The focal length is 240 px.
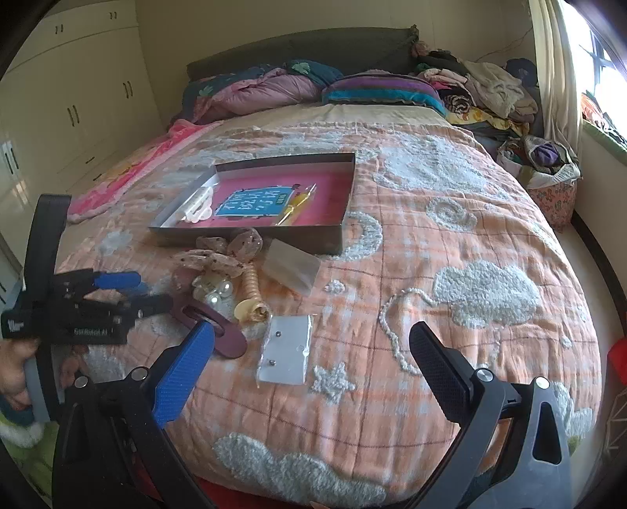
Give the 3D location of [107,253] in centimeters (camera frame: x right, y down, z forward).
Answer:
(-41.0, -0.6, 35.3)

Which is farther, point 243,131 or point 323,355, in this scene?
point 243,131

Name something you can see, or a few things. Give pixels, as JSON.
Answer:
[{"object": "beige spiral tie", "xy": [252, 289]}]

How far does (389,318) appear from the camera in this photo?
20.8cm

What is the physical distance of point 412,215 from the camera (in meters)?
0.30

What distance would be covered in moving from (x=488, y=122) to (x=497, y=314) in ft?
5.24

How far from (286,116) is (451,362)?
3.726 ft

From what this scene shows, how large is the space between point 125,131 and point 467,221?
3.01 m

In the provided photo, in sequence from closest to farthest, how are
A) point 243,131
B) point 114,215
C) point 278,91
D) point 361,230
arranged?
point 361,230, point 114,215, point 243,131, point 278,91

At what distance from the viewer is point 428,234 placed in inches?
10.76

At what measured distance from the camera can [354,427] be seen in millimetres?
147

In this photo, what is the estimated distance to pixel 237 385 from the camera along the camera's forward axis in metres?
0.18

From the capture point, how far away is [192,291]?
24.4cm

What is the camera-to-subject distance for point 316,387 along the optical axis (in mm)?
172

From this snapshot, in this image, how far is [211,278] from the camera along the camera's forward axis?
0.24 metres

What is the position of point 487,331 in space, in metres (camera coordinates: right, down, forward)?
(0.169, 0.072, 0.177)

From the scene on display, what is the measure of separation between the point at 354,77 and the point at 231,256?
1.24 meters

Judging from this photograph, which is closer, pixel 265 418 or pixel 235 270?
pixel 265 418
